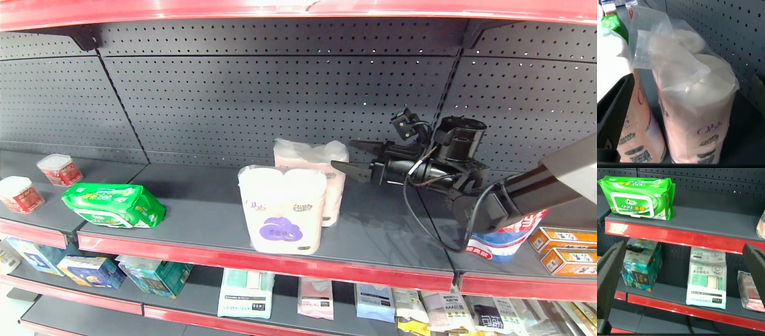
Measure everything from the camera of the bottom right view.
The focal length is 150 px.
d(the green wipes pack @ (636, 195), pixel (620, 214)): 10 centimeters
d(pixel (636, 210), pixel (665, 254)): 45 centimeters
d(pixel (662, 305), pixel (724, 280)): 29 centimeters
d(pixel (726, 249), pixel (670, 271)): 42 centimeters
